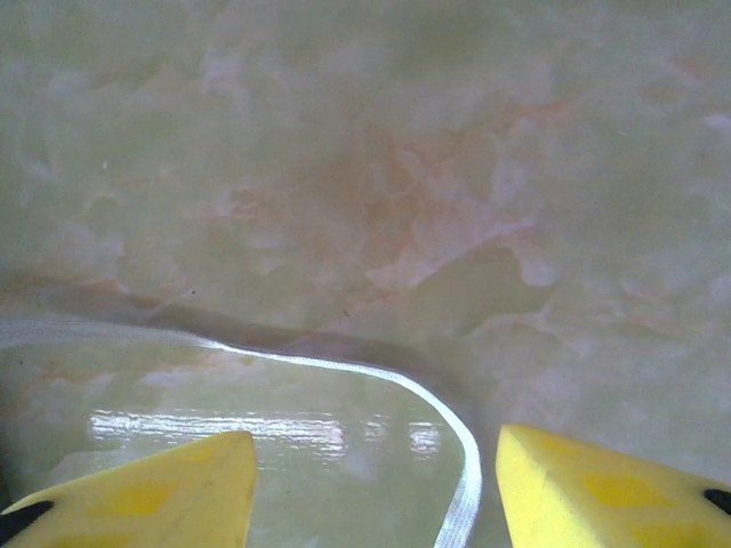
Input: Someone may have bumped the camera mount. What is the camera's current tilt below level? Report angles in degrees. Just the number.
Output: 78
